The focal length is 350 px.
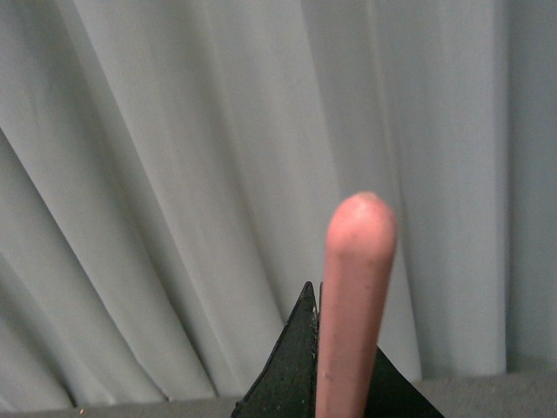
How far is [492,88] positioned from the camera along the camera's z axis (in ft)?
0.98

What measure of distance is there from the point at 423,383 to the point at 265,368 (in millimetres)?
489

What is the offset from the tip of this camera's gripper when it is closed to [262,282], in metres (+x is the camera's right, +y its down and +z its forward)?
(-0.028, 0.062, 0.325)

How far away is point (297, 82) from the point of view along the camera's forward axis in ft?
1.03

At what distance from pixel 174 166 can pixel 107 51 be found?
0.12 metres

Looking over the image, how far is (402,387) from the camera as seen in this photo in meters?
0.06

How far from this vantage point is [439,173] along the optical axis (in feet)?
1.18

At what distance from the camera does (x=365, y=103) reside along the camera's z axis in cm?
32.9

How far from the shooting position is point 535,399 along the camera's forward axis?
0.41 metres

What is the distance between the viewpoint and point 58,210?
37.8cm

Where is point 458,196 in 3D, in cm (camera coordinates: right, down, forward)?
(18.9, -1.8, 36.2)

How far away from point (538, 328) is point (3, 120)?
667 millimetres

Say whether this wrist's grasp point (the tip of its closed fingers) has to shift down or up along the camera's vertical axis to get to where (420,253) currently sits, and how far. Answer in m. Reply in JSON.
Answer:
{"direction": "down", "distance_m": 0.027}

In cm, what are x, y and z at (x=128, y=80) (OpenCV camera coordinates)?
(-13.5, -11.9, 30.9)

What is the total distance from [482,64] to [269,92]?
18.7 centimetres

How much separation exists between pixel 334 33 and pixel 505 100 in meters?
0.16

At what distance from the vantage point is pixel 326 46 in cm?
29.9

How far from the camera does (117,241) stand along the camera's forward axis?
16.05 inches

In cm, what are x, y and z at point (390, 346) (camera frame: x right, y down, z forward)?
(14.6, 17.3, 45.0)

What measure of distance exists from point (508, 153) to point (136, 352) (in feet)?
1.68

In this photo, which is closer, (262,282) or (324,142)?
(324,142)

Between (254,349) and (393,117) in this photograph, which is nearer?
(393,117)

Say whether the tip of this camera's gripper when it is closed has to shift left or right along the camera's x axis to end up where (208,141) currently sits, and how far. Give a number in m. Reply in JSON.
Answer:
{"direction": "left", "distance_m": 0.079}

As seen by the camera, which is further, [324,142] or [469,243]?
[469,243]

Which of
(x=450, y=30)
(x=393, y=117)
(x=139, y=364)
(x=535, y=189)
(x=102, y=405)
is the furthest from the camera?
(x=102, y=405)

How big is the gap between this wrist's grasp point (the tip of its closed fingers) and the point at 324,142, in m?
0.25

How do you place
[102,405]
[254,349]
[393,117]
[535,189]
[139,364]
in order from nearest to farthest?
[393,117]
[535,189]
[254,349]
[139,364]
[102,405]
